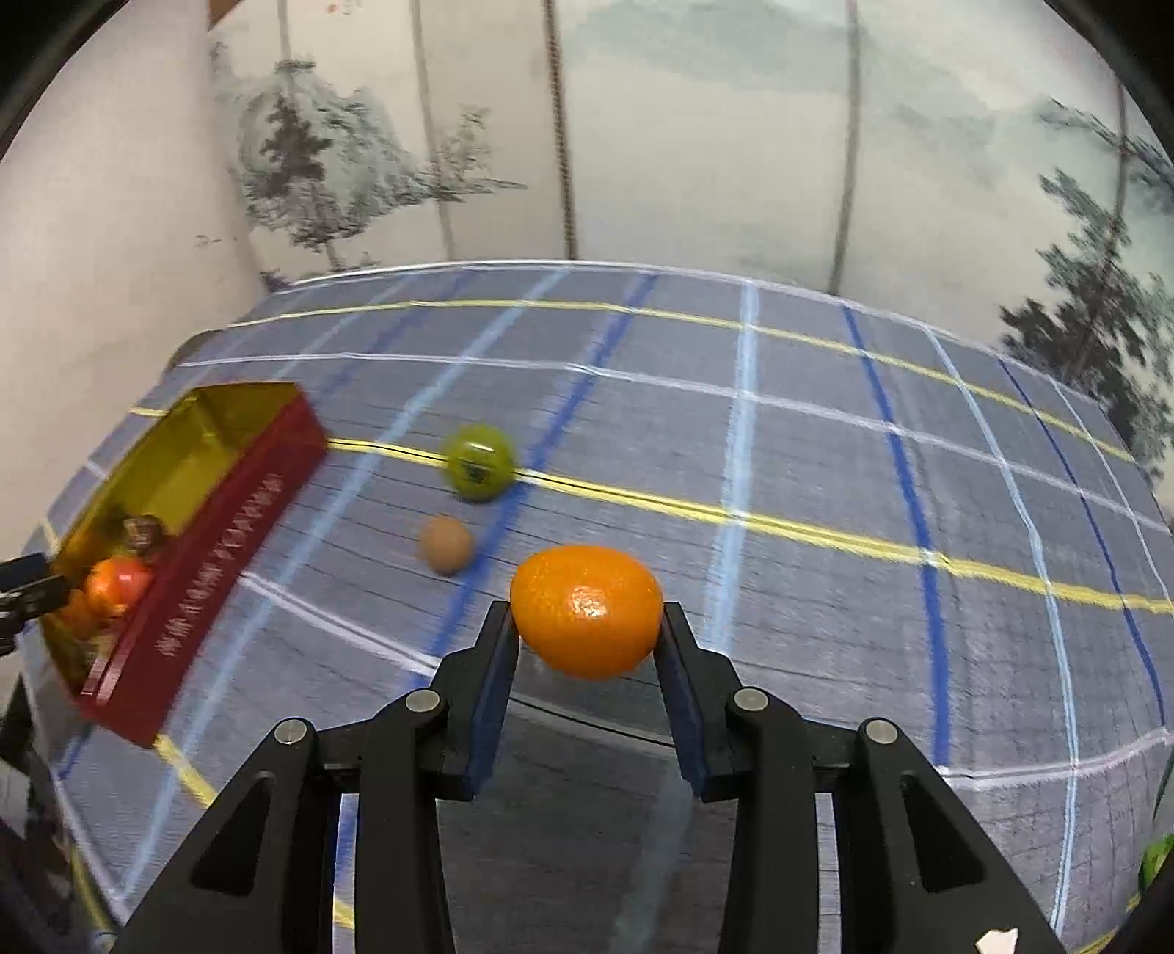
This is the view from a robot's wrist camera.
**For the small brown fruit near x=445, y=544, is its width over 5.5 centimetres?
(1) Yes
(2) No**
(2)

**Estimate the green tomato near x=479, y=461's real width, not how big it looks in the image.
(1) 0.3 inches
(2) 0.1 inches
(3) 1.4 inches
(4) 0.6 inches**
(3)

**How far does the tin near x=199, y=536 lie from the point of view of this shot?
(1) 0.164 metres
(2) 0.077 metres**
(1)

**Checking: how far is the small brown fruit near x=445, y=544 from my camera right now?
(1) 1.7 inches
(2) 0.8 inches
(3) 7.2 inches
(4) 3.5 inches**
(3)

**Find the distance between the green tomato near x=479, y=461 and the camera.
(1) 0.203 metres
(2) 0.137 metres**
(1)

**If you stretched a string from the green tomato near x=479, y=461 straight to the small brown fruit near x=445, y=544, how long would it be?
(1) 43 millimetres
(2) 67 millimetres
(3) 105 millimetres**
(1)

